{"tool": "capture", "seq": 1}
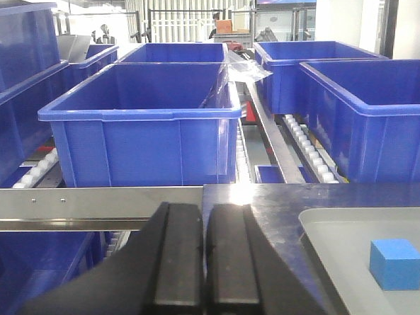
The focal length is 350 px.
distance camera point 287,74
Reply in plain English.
The camera is 102 centimeters from point 287,74.

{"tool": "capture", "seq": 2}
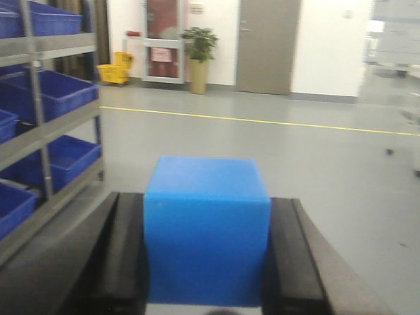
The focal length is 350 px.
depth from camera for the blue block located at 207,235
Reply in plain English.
Close to 9 centimeters.

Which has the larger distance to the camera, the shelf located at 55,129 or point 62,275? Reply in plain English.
The shelf located at 55,129, I'd say.

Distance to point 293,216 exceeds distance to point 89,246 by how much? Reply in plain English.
Depth difference is 2 centimeters.

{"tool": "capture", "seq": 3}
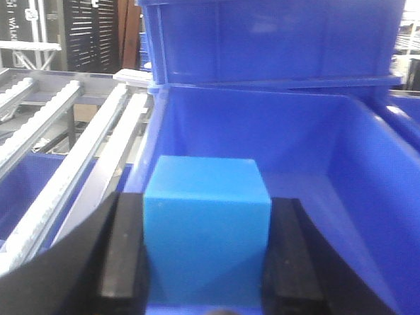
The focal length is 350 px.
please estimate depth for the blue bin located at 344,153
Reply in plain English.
Close to 62 centimeters.

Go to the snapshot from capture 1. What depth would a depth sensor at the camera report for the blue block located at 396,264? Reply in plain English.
The camera is 34 centimeters from the blue block located at 396,264.

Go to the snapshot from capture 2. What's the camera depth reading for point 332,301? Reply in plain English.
7 centimeters from the camera.

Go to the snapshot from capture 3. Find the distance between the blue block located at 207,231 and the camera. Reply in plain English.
10 centimeters, roughly.

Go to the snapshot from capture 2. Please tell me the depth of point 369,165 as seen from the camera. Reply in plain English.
The camera is 279 centimeters from point 369,165.

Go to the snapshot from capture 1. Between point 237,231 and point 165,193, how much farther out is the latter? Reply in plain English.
Close to 54 centimeters.

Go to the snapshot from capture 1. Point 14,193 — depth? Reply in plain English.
The depth is 65 centimeters.

